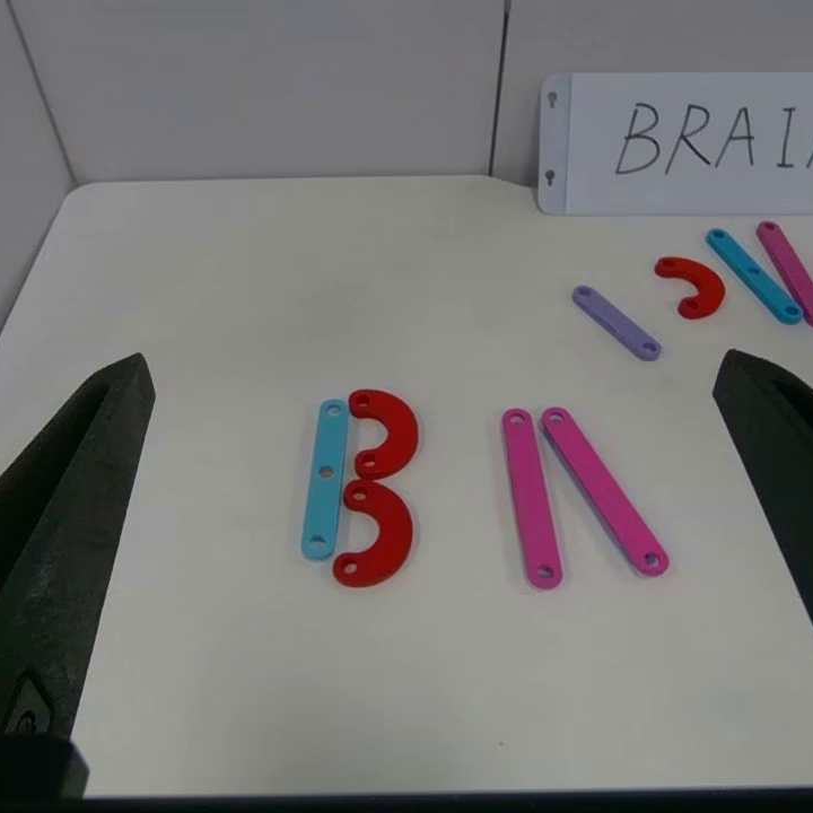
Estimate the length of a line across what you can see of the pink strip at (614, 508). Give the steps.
Physical size: about 12.8 cm
Edge pixels: (546, 409), (658, 573)
Size in the image = sqrt((658 - 546)^2 + (573 - 409)^2) = 199 px
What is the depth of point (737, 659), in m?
0.381
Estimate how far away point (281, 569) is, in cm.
42.3
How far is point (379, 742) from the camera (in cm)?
36.0
